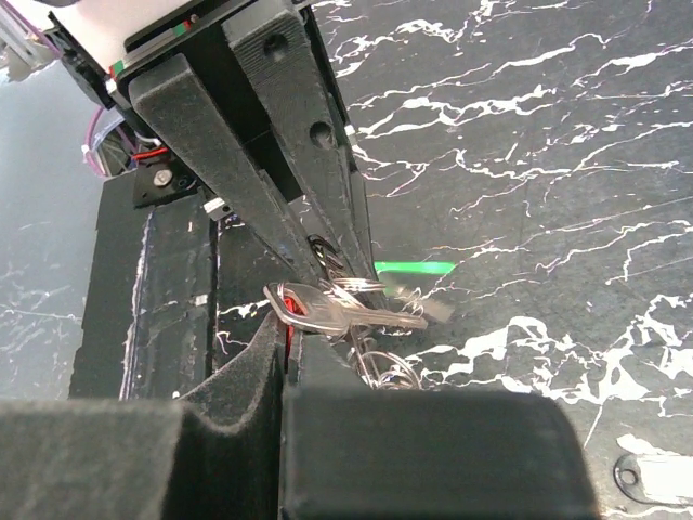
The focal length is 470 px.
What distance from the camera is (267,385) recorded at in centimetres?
8.4

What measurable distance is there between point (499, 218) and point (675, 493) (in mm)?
177

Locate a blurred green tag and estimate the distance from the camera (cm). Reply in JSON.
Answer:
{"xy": [414, 267], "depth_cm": 32.4}

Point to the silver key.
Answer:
(347, 310)

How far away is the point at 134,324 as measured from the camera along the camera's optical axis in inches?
14.34

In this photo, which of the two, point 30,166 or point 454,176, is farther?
point 30,166

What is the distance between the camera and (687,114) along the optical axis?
32.7 cm

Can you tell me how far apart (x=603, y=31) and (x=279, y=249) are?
35.8cm

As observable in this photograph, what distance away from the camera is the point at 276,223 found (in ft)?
0.557

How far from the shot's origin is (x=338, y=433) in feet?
0.104

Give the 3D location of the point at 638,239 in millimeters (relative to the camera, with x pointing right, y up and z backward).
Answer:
(175, 12, -292)

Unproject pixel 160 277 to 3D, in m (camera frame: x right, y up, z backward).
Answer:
(-0.157, -0.015, -0.386)

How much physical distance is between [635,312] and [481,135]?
0.166 m

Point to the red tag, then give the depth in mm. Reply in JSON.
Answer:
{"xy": [290, 311], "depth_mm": 133}

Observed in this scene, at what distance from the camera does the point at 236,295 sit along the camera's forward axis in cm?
35.2

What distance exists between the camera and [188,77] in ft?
0.459

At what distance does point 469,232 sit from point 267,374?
0.849 feet

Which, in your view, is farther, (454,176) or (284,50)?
(454,176)

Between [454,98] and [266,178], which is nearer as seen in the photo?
[266,178]

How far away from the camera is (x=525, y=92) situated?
375 millimetres
